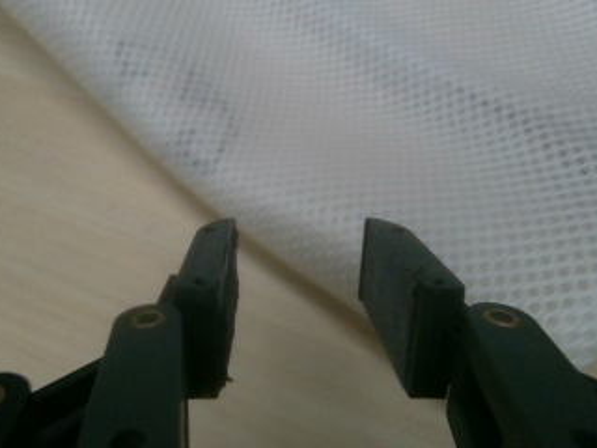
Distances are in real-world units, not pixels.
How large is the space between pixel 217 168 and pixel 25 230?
0.08 meters

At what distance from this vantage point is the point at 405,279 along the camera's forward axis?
0.08 m

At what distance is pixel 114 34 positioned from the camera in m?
0.17

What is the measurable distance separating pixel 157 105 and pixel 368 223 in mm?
106

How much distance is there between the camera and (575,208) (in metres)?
0.13

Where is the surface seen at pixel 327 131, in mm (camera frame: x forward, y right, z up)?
(163, 11, 37)

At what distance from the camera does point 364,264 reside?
0.330 ft

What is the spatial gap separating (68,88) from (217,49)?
7.1 centimetres

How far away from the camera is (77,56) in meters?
0.17

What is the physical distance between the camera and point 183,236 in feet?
0.51

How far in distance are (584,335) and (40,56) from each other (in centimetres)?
23.2

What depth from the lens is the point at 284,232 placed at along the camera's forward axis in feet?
0.44

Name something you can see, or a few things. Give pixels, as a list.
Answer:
- mesh cloth [390, 120]

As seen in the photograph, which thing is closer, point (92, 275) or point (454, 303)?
point (454, 303)

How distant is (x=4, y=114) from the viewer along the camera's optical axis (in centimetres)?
16.9

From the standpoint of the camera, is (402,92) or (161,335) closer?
(161,335)

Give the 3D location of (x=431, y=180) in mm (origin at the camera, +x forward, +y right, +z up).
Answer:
(146, 46, 15)
